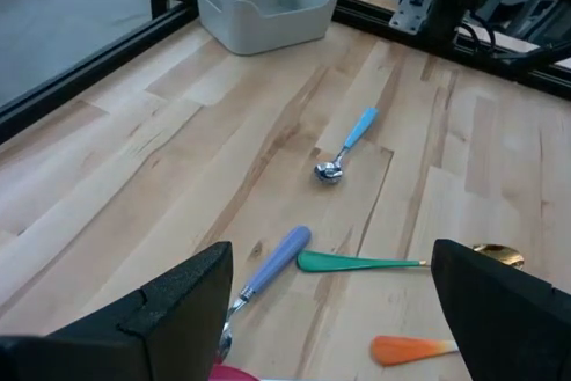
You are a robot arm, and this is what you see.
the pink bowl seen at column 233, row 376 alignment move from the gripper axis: Left: 5.2cm / down: 13.6cm
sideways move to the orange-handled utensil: Right: 6.3cm
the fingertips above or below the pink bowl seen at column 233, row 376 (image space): Above
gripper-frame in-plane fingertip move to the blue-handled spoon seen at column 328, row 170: Right: 1.9cm / down: 6.0cm
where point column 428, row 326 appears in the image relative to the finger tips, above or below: Below
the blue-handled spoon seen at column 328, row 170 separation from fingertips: 28.7cm
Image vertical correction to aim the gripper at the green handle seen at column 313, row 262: Down
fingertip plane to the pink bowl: 8.5cm
